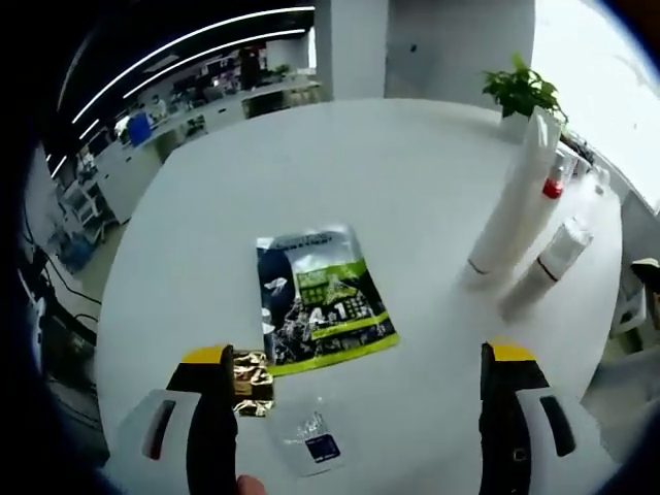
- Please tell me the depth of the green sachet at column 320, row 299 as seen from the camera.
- Approx. 21 cm
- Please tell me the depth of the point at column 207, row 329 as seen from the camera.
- Approx. 18 cm
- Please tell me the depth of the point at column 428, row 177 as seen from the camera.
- Approx. 35 cm
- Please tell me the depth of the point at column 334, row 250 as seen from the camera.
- Approx. 25 cm
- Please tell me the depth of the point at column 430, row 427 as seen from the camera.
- Approx. 13 cm
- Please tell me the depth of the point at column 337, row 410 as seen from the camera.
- Approx. 14 cm
